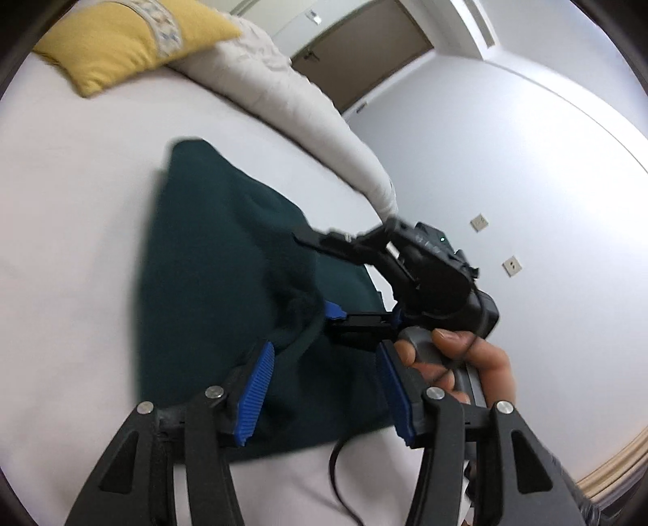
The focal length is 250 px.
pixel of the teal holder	teal holder not visible
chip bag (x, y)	chip bag not found
